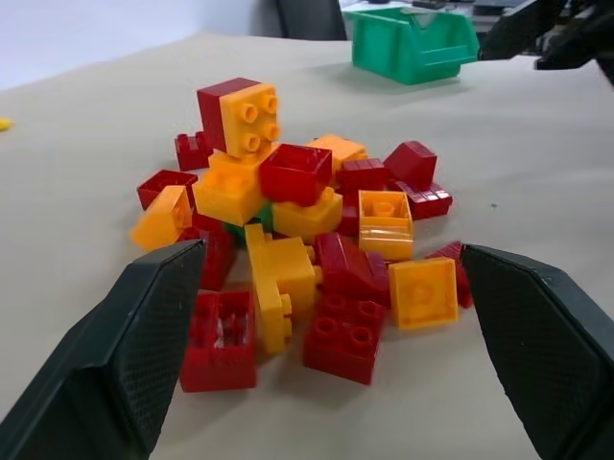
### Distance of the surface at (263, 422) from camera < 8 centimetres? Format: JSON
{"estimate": false}

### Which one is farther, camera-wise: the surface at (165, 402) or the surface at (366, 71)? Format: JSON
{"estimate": "surface at (366, 71)"}

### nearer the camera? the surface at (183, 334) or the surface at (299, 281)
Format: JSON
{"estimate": "surface at (183, 334)"}

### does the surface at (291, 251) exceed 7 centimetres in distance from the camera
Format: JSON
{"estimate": true}

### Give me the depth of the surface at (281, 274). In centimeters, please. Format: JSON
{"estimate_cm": 16.3}

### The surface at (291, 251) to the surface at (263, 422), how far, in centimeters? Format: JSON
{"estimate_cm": 7.2}

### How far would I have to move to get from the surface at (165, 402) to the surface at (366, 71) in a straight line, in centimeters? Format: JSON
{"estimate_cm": 57.0}

